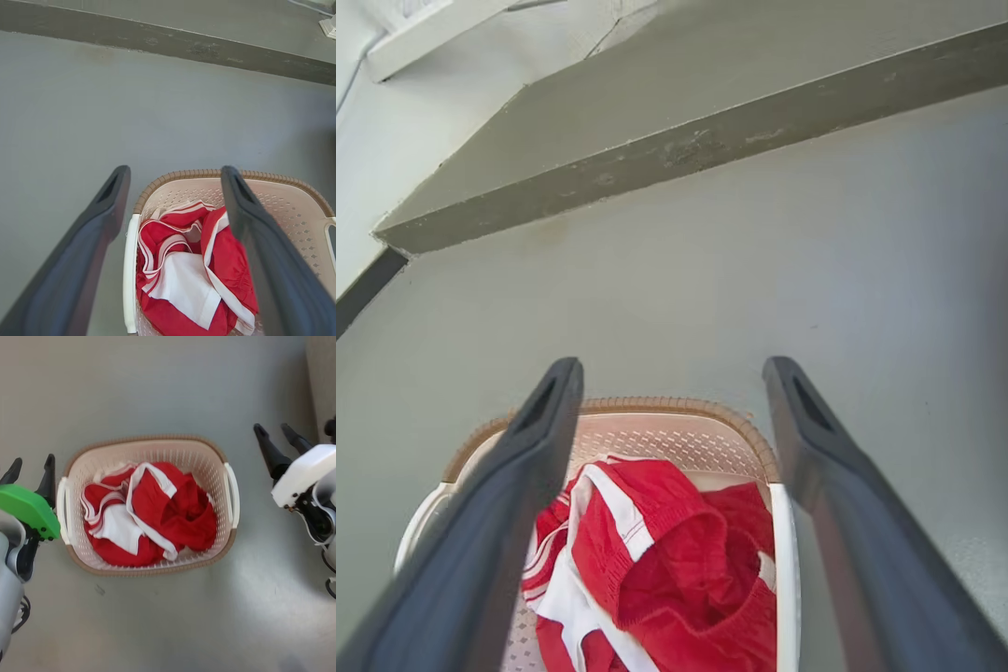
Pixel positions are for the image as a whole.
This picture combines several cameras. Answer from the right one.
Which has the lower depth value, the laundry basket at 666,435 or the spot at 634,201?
laundry basket at 666,435
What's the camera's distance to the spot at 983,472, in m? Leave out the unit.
0.335
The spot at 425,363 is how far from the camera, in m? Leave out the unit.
0.673
